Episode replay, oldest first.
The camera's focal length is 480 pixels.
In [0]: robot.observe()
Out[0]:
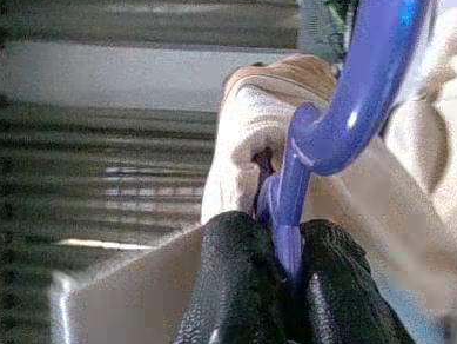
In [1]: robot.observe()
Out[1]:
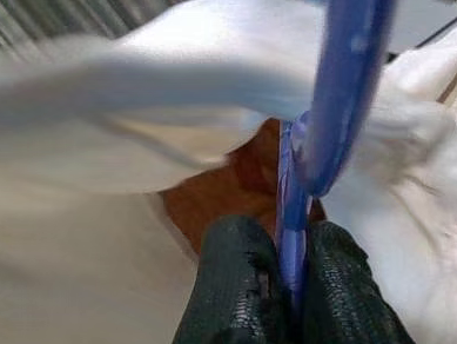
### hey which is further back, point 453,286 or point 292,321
The more distant is point 453,286.

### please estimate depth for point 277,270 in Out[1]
7.5 centimetres.

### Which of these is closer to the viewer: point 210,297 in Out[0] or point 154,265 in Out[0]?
Point 210,297 in Out[0] is closest.

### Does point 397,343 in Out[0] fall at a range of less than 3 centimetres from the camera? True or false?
false

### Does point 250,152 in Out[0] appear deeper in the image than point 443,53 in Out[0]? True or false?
false

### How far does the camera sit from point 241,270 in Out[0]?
6.9 centimetres, roughly.

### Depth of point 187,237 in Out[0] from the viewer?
Point 187,237 in Out[0] sits about 11.1 centimetres away.

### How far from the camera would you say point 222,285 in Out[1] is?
Around 6.8 centimetres.

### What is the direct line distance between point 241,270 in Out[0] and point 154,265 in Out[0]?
Roughly 4.0 centimetres.

